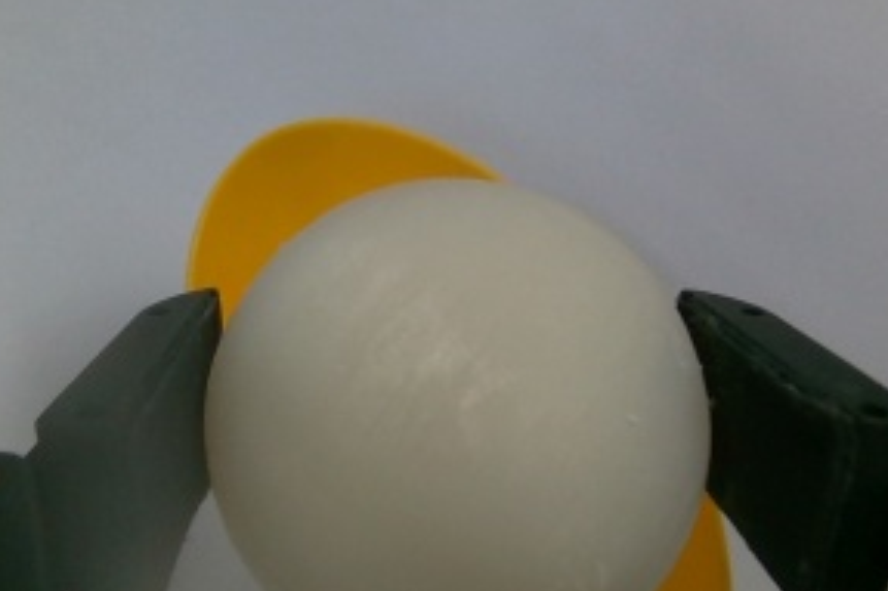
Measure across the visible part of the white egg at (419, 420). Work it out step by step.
True size: about 6.1 cm
Endpoints: (208, 420), (706, 420)
Size in the image = 706 - 208 = 498 px
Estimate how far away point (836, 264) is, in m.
0.169
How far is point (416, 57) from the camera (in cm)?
20.6
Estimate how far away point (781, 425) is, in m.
0.074
